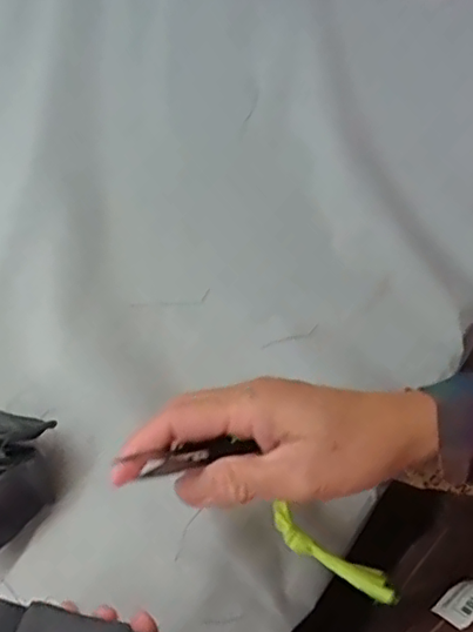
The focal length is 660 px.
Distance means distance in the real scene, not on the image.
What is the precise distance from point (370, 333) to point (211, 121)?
0.225 meters

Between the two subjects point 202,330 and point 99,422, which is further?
point 202,330

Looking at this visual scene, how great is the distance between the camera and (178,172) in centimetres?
51.5

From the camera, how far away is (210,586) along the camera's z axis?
38.4cm

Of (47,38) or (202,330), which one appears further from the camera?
(47,38)

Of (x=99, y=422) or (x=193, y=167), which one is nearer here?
(x=99, y=422)

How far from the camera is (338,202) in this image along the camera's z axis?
49.9 cm

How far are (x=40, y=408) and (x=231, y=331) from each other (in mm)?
139

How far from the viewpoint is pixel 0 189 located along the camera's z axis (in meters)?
0.507

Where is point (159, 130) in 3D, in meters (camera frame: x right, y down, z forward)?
(-0.064, -0.153, 0.540)

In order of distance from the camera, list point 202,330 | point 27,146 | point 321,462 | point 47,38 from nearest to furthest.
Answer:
point 321,462
point 202,330
point 27,146
point 47,38

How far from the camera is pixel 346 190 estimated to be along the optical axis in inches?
19.73

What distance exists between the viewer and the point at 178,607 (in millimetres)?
381

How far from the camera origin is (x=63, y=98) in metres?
0.559

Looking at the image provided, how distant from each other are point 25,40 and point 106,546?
45.4 centimetres

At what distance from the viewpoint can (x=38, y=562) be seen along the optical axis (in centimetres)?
38.6

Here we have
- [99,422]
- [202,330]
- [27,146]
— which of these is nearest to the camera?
[99,422]

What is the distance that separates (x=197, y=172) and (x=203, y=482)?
288mm

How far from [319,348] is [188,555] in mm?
163

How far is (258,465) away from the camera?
299 millimetres

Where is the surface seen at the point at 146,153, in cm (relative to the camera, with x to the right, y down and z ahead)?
(-7.2, -13.0, 52.2)

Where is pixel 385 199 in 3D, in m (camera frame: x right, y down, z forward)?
(0.115, -0.090, 0.499)

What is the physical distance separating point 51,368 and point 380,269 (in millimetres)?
244
